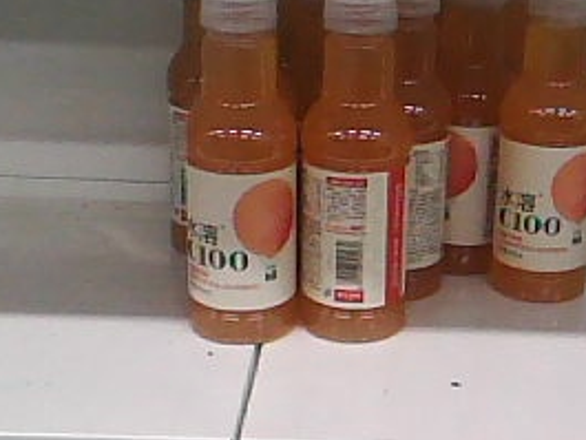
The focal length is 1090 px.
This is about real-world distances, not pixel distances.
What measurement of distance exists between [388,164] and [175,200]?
202 millimetres

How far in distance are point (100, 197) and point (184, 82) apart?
17.4 centimetres

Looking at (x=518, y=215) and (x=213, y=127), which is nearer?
(x=213, y=127)

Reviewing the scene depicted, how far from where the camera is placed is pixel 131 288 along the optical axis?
2.331 ft

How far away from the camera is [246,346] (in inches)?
25.01

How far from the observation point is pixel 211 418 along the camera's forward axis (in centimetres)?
56.0

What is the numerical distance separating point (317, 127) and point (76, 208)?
293 mm

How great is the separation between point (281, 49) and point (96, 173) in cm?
26.5

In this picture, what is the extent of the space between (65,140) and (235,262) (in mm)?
281

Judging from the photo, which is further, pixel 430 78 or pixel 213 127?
pixel 430 78

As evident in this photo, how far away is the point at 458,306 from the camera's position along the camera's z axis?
684mm

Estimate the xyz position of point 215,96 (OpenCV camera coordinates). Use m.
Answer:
(-0.042, -0.067, 0.603)

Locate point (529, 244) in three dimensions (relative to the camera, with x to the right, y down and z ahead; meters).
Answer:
(0.149, 0.015, 0.681)

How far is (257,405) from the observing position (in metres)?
0.574

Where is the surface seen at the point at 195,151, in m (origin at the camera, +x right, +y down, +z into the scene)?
(-0.053, -0.037, 0.610)

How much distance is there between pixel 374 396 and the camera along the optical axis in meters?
0.581

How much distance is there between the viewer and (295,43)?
0.640 metres

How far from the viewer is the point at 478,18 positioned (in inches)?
27.04

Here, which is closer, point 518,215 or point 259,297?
point 259,297

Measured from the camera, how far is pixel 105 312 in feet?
2.219

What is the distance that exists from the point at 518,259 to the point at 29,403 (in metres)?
0.309
